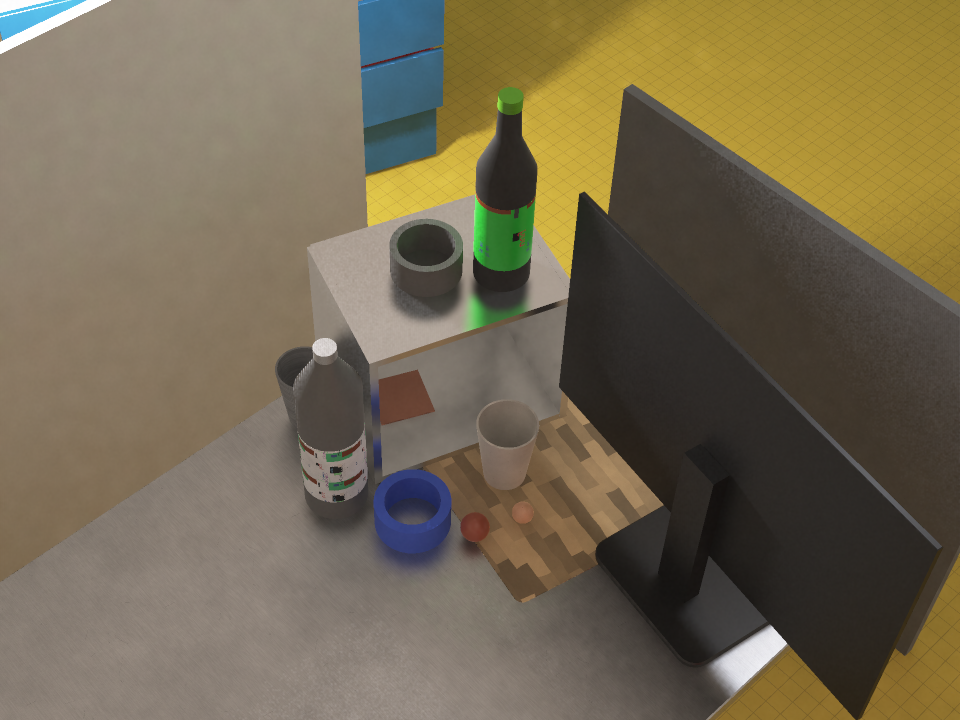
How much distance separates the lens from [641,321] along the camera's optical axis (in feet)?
5.93

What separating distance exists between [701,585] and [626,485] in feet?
0.62

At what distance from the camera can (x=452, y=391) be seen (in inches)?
86.41

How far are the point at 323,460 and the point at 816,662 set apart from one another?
0.67m

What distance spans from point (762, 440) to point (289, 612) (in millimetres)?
674

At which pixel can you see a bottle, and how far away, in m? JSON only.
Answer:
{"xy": [505, 201], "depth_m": 1.856}

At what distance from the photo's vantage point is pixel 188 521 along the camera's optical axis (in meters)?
2.06

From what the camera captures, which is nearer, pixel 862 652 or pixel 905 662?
pixel 862 652

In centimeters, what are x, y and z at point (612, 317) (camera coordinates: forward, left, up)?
(186.7, -16.4, 5.2)

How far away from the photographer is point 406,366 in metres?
2.22

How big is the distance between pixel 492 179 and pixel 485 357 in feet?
1.49

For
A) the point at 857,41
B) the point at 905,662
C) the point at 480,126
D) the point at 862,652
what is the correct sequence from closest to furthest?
the point at 862,652 < the point at 905,662 < the point at 480,126 < the point at 857,41

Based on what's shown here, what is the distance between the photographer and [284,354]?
6.922 ft

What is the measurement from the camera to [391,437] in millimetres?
2139

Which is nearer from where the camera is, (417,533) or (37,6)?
(417,533)

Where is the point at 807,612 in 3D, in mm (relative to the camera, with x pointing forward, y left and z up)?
(1767, -383, -295)

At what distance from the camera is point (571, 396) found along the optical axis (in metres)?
2.07

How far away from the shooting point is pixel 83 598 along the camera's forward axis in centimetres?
197.6
